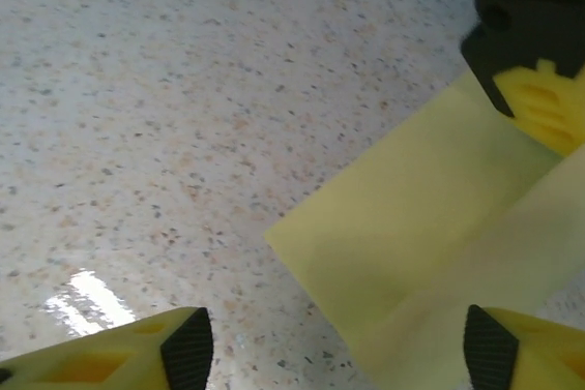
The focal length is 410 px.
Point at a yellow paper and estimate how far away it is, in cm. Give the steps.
Pixel: (457, 214)
Edges: (418, 112), (560, 285)
Size in pixels = sqrt((560 - 418)**2 + (285 - 112)**2) = 224 px
True size ~ 9.4 cm
Depth = focal length * true size / size in pixels = 410 * 9.4 / 224 = 17.2 cm
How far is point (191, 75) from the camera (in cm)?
18.3
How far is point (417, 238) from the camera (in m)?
0.170
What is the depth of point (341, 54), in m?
0.189
